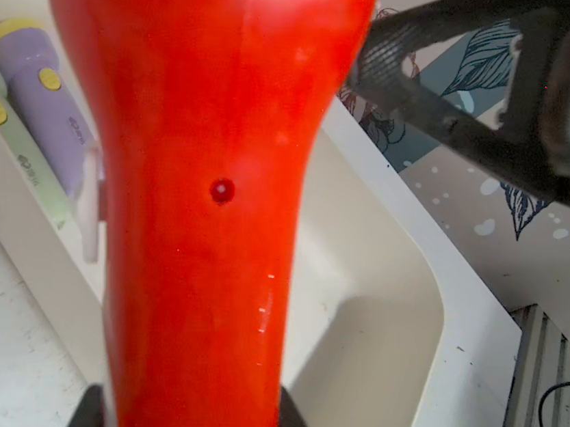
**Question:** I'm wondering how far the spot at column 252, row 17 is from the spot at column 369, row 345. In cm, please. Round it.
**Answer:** Somewhere around 37cm.

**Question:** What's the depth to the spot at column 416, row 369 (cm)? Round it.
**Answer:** About 34cm.

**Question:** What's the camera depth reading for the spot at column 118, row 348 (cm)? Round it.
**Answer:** Approximately 6cm.

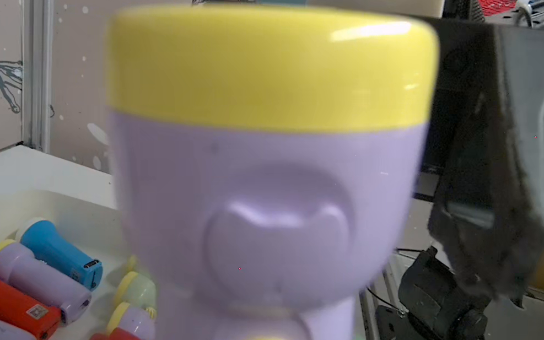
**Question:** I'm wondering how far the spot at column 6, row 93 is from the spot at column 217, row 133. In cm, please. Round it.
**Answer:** Somewhere around 85cm.

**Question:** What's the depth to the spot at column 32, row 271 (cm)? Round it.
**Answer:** About 39cm.

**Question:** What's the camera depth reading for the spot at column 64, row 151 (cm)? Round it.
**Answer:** Approximately 81cm.

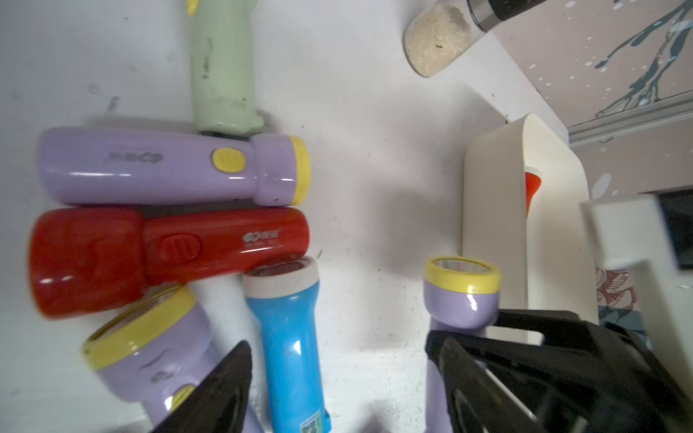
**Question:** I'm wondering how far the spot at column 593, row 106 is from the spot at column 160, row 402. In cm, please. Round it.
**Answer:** Somewhere around 92cm.

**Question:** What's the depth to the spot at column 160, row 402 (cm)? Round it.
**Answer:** About 11cm.

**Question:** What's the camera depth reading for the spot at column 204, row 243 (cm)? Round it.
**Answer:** Approximately 12cm.

